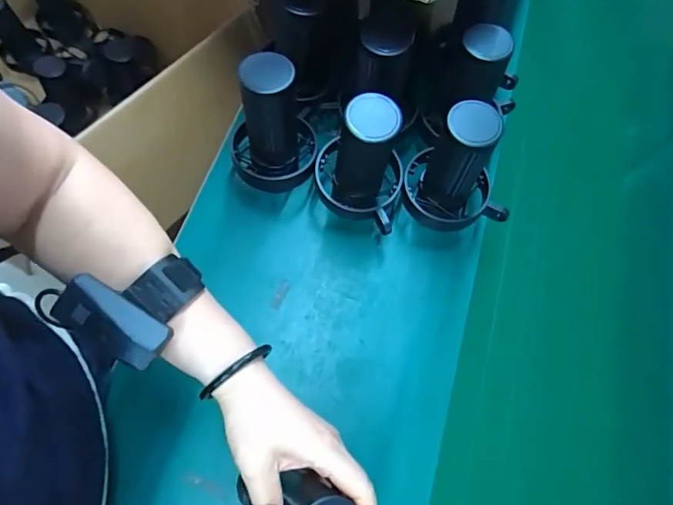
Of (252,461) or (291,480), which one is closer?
(252,461)

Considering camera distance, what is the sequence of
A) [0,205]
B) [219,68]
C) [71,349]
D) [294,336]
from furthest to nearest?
[219,68] → [294,336] → [71,349] → [0,205]

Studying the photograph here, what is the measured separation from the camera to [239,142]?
54.3 cm

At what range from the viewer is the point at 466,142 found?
42.7 cm

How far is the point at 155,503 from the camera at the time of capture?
0.442 meters

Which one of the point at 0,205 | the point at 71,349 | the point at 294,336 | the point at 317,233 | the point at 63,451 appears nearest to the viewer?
the point at 0,205

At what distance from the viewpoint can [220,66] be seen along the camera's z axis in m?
0.662

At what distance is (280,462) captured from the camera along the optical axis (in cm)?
31.7

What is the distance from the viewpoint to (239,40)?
62.2cm

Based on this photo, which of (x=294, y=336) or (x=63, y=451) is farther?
(x=294, y=336)

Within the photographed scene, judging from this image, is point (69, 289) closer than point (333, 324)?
Yes

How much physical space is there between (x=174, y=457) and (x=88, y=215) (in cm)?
26.4

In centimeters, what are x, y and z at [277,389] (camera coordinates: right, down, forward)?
(-4.2, 9.9, 33.2)

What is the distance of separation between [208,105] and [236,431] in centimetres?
54.6

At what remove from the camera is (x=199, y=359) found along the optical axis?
32.4 cm

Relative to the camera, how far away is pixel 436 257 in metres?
0.555

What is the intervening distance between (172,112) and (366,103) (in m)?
0.420

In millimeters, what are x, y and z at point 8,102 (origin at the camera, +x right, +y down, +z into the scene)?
(-192, -87, 270)

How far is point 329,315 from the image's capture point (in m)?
0.514

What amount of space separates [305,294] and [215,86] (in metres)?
0.366

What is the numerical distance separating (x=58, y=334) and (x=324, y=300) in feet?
0.857

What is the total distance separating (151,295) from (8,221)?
0.098 m

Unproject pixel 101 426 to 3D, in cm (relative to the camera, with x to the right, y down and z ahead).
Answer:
(-20.5, 15.1, 40.3)
